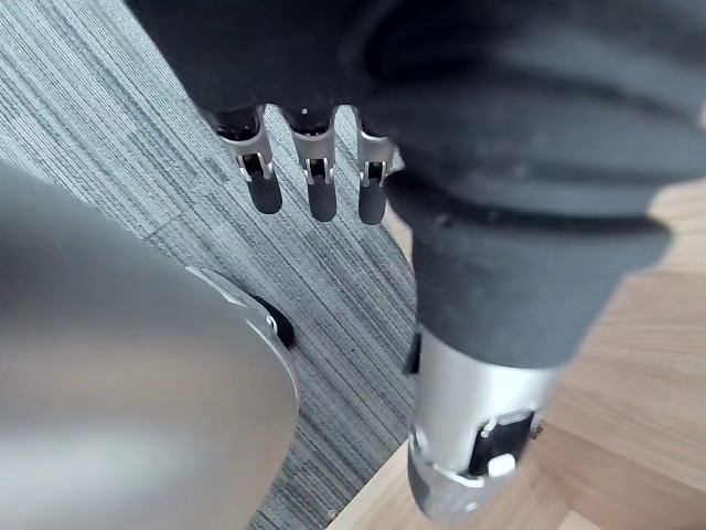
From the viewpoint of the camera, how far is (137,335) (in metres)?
0.095

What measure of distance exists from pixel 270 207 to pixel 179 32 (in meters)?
0.145

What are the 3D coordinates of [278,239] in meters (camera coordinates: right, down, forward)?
(-0.153, -0.063, 0.600)

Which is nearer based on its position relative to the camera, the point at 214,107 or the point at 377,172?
the point at 214,107

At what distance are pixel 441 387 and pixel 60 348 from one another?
9.0 cm

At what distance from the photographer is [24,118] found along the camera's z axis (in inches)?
19.19

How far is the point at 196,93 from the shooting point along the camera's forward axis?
0.235ft

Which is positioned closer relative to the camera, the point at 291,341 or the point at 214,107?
the point at 214,107

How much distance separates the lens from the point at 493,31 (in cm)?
3.4

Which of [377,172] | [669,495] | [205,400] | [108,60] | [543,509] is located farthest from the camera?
[543,509]

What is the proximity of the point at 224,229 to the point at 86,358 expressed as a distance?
20.67 inches

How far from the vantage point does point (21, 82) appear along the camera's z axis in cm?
48.5

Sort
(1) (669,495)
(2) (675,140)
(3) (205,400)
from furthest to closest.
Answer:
(1) (669,495) > (3) (205,400) > (2) (675,140)

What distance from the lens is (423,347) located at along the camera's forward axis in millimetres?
63

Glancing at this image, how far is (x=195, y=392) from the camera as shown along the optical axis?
0.105 metres

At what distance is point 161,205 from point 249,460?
0.538 meters

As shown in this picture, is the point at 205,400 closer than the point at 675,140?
No

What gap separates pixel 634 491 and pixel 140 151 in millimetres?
837

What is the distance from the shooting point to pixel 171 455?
0.313 feet

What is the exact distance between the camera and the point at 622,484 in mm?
420

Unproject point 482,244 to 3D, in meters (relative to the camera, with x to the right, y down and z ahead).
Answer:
(0.015, -0.004, 0.042)

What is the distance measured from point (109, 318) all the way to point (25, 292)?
0.060 feet

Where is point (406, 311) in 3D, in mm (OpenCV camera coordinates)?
(87, 76, 677)
